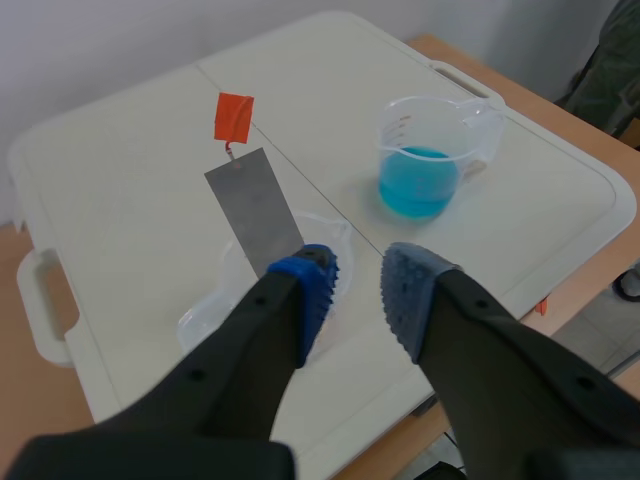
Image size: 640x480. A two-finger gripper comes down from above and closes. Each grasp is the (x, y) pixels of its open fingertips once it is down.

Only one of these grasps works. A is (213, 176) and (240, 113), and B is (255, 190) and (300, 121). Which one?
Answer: A

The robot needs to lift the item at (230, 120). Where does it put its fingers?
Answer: [[210, 176], [263, 112]]

